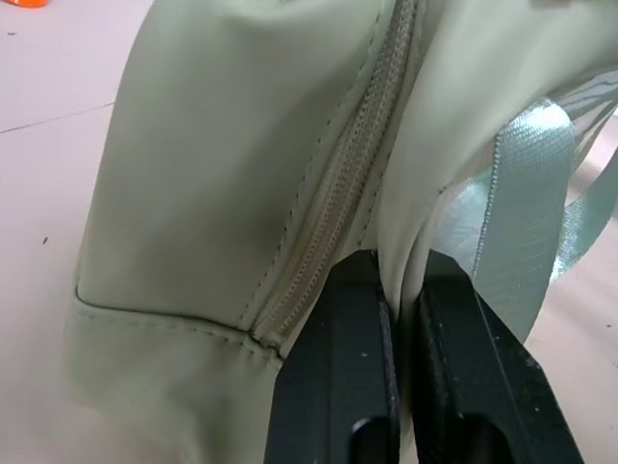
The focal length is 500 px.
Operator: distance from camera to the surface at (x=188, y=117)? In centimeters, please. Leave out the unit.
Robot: 9.7
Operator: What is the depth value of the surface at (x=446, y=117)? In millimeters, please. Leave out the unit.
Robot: 81
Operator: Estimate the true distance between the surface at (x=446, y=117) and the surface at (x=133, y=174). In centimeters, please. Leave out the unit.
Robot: 6.3
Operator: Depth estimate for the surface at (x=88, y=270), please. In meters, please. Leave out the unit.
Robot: 0.116
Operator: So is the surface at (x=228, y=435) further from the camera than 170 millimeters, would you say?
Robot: Nope
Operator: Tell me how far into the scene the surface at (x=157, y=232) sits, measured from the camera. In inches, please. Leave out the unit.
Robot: 4.2
